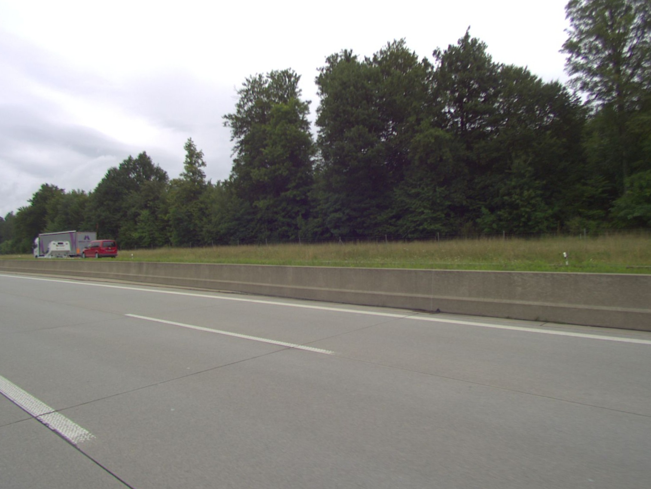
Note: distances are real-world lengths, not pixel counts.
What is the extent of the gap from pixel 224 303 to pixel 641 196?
39.4 metres

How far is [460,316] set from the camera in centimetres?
943

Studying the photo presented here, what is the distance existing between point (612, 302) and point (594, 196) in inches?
1548

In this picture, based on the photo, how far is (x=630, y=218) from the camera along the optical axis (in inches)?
1552

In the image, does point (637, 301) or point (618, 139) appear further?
point (618, 139)

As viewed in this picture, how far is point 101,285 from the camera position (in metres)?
18.9

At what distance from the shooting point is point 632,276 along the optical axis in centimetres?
825

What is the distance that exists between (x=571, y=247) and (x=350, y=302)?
2362cm

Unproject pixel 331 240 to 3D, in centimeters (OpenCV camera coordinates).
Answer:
(79, -61, 6210)

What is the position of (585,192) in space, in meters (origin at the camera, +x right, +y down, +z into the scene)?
(24.19, -4.73, 41.69)

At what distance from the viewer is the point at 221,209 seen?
238 feet

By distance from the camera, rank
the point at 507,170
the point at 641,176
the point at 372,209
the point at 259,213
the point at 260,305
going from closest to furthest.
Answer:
the point at 260,305 → the point at 641,176 → the point at 507,170 → the point at 372,209 → the point at 259,213

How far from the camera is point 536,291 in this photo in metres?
9.20

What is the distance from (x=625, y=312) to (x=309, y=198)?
58241 millimetres

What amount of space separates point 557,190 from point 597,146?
7313 mm

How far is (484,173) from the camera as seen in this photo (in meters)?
47.7

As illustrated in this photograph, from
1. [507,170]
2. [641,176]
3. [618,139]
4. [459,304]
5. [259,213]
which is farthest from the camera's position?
[259,213]

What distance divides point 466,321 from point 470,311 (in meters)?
1.28

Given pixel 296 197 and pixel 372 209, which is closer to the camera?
pixel 372 209

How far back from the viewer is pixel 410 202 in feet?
161

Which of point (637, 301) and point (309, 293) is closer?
point (637, 301)

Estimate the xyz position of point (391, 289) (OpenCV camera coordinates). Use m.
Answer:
(1.69, 1.14, 11.25)

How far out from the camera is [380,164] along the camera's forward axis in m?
49.6
